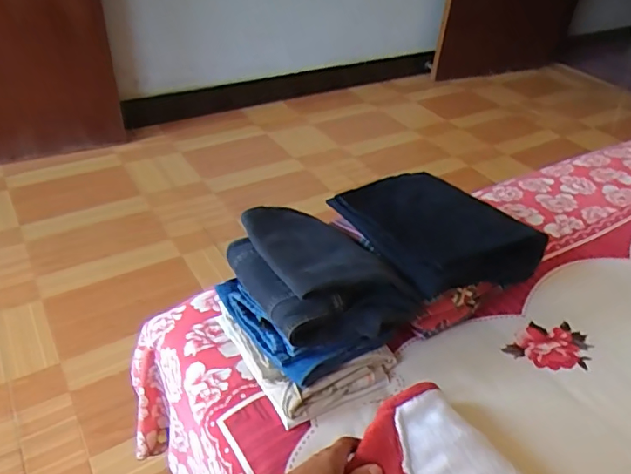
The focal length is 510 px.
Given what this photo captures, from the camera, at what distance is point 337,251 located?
63.6 centimetres

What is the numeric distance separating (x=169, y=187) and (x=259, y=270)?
1.180 m

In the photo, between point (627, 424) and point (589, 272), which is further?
point (589, 272)

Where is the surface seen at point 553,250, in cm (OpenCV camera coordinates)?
(39.4, 2.2, 85.0)

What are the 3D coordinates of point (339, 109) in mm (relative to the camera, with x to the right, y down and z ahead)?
(99, -526, 2117)

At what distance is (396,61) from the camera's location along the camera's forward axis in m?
2.238

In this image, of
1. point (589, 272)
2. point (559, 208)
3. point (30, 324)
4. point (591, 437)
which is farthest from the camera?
point (30, 324)

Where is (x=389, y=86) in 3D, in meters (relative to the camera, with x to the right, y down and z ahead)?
(0.317, -0.647, 2.211)

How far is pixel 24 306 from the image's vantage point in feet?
4.073

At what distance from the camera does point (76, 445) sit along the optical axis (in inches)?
39.50

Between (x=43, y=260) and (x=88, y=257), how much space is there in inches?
4.39

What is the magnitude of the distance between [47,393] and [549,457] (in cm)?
96.4

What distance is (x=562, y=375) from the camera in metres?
0.659

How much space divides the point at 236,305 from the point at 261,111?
1.575 metres

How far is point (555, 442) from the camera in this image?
1.932 ft

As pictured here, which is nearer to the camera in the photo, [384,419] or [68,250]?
[384,419]

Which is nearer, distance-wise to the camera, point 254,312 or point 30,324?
point 254,312

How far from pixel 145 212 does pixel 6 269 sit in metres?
0.394

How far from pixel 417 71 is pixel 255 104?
76.8 cm

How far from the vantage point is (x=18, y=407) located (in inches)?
41.39

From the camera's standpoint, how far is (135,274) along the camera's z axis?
1.362m

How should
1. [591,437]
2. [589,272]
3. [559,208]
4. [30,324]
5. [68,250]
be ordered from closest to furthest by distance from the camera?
[591,437] → [589,272] → [559,208] → [30,324] → [68,250]

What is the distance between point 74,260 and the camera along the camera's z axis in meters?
1.347
